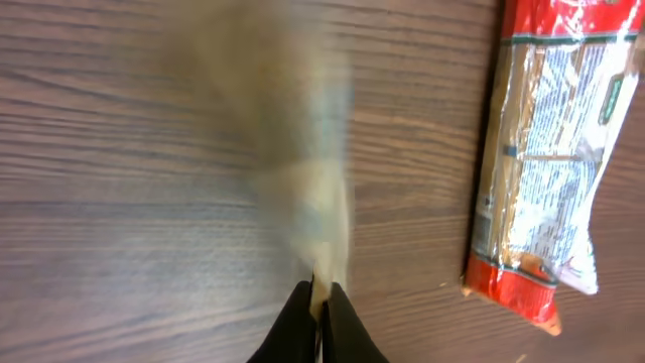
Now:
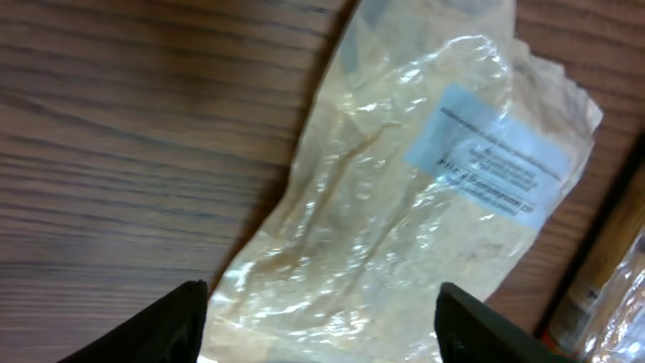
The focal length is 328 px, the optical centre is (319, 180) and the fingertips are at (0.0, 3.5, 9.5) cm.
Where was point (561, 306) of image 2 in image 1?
[475, 222]
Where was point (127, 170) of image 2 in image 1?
[93, 121]
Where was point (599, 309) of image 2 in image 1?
[493, 211]
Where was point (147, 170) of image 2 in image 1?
[107, 120]
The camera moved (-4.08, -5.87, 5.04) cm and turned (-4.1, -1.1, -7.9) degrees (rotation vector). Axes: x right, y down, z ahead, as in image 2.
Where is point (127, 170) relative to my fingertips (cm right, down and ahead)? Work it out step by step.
Match in image 1: (93, 121)
Lens distortion: small
Corrected for the turn = (93, 121) rotated by (4.1, 1.1, 7.9) degrees = (110, 67)
Shift in y = 67 - 170 = -103 px
Pixels from centre = 67 - 180 = -113 px
Depth = (focal length * move down - pixels from centre * move ahead) / shift = (328 * (-5.87) - (-113) * 5.04) / (-103) = (-1925.36 - (-569.52)) / (-103) = -1355.84 / (-103) = 13.2 cm
Right of the camera = (x - centre x) * depth / focal length = (127 - 319) * 13.2 / 328 = -7.7 cm
Down from the camera = (y - centre y) * depth / focal length = (170 - 180) * 13.2 / 328 = -0.4 cm
Offset = (right, down, depth) - fingertips = (-7.7, -0.4, 13.2) - (0.0, 3.5, 9.5) = (-7.7, -3.9, 3.7) cm
If I closed now, would that point be between the fingertips? no
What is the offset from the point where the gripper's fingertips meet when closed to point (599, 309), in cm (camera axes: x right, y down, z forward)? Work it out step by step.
Match in image 1: (493, 211)
Lens distortion: small
Corrected for the turn = (493, 211) rotated by (4.1, 1.1, 7.9) degrees = (496, 212)
Shift in x = 496 - 599 = -103 px
Pixels from centre = 496 - 319 = 177 px
Depth = (focal length * move right - pixels from centre * move ahead) / shift = (328 * (-4.08) - 177 * 5.04) / (-103) = (-1338.24 - 892.08) / (-103) = -2230.32 / (-103) = 21.7 cm
Right of the camera ≈ 18.7 cm
Down from the camera ≈ 8.6 cm
Offset = (right, down, depth) - fingertips = (18.7, 8.6, 21.7) - (0.0, 3.5, 9.5) = (18.7, 5.1, 12.2) cm
If I closed now, would that point be between the fingertips? no
